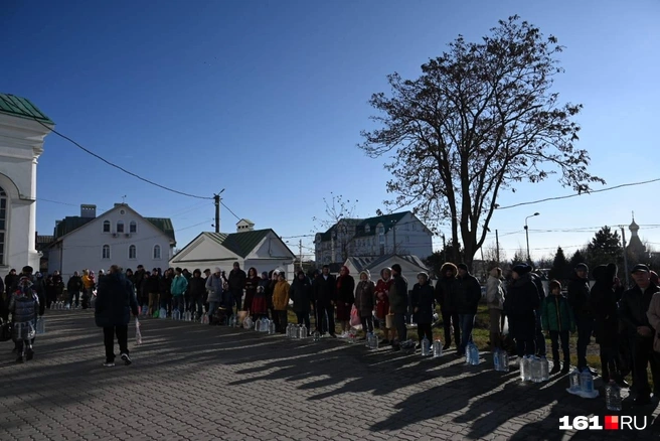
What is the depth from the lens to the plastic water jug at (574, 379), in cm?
725.4
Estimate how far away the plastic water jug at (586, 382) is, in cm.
700.0
